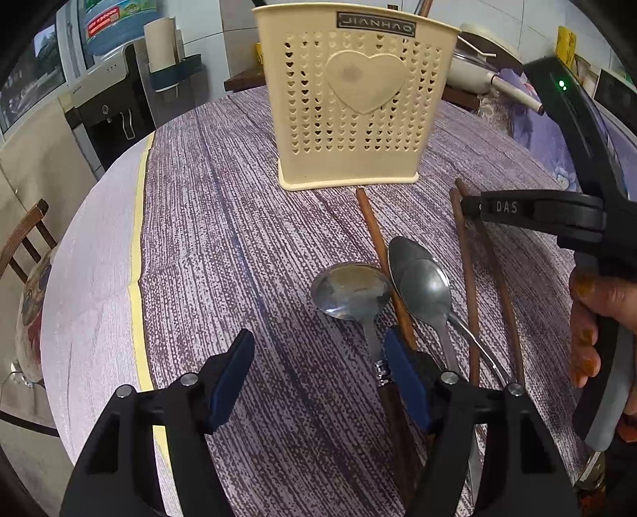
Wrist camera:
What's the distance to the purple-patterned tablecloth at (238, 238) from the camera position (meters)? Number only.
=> 0.174
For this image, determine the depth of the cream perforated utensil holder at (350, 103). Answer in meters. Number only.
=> 0.142
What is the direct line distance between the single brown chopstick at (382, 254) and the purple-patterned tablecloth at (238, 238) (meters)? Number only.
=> 0.104
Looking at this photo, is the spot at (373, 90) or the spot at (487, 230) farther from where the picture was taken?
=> spot at (487, 230)
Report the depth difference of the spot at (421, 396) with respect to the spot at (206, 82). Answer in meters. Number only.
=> -0.537
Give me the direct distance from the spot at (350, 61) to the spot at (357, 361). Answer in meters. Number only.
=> 0.184
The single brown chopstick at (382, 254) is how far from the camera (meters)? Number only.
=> 0.162
